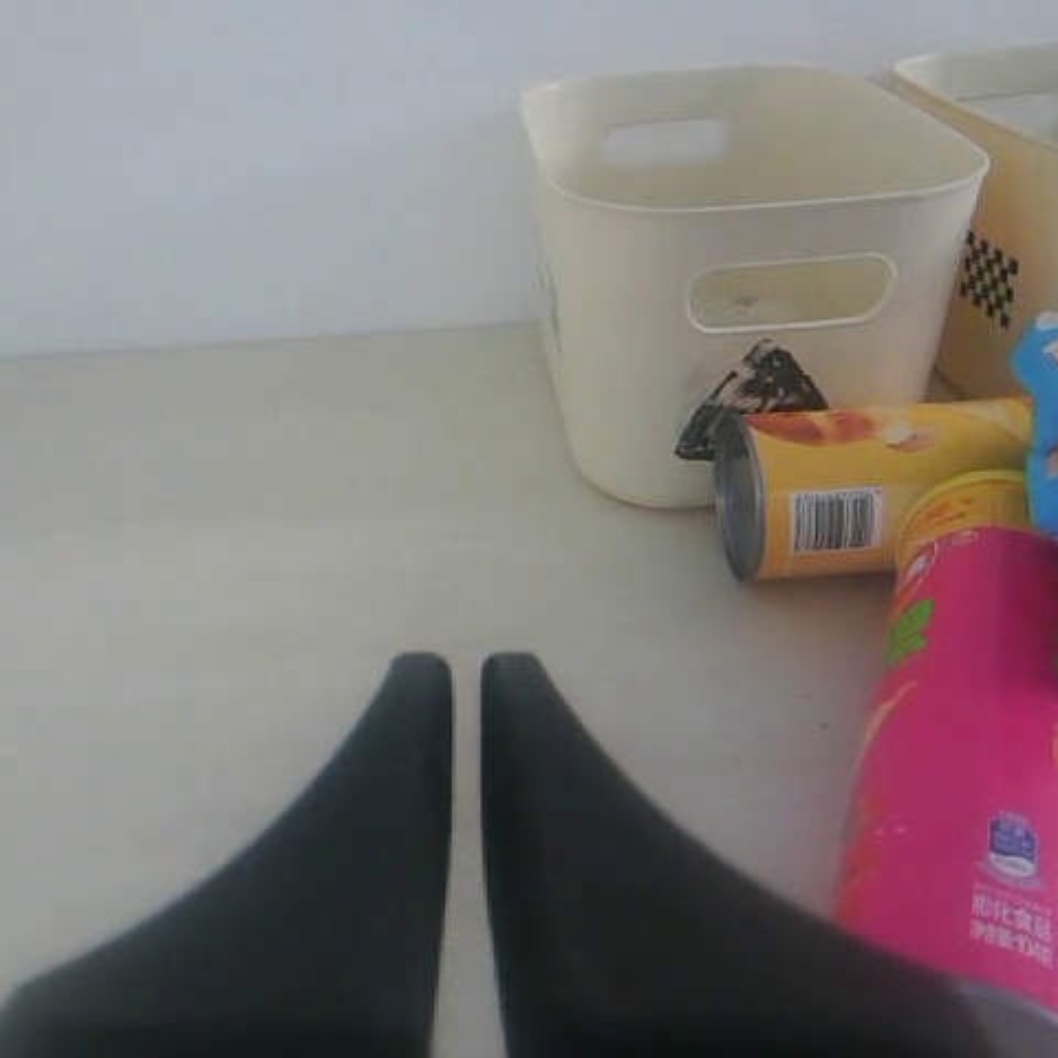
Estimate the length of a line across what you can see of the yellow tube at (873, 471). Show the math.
Real span: about 6.3 cm
Edge pixels: (870, 408), (880, 571)
Apparent span = sqrt((880 - 870)^2 + (571 - 408)^2) = 163 px
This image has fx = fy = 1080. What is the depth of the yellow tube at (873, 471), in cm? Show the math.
Distance = focal length * real span / apparent span = 1080 * 6.3 / 163 = 41.7 cm
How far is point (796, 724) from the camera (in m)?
0.39
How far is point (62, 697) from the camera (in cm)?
41.6
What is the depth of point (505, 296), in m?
0.69
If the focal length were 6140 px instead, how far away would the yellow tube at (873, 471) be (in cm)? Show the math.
Distance = focal length * real span / apparent span = 6140 * 6.3 / 163 = 237.3 cm
